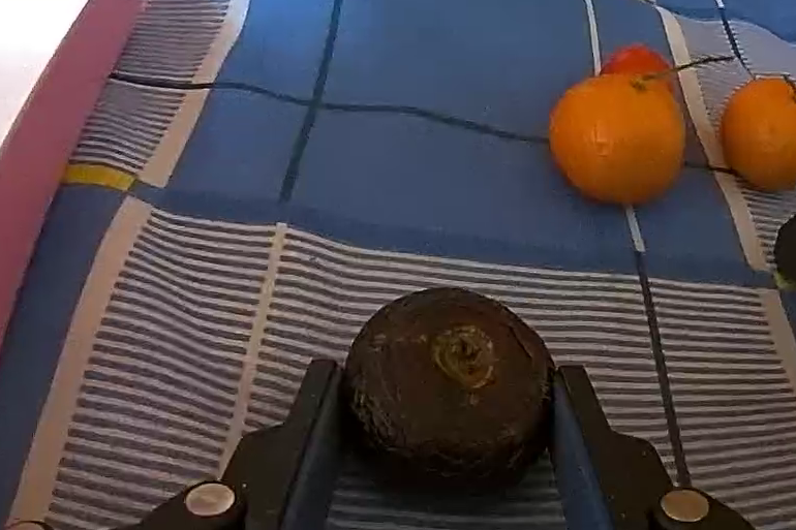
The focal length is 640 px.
The brown fruit at (448, 392) less wide than 0.091 m?

Yep.

How far does the brown fruit at (448, 392) lie from the point of view of this shot in m?

0.106

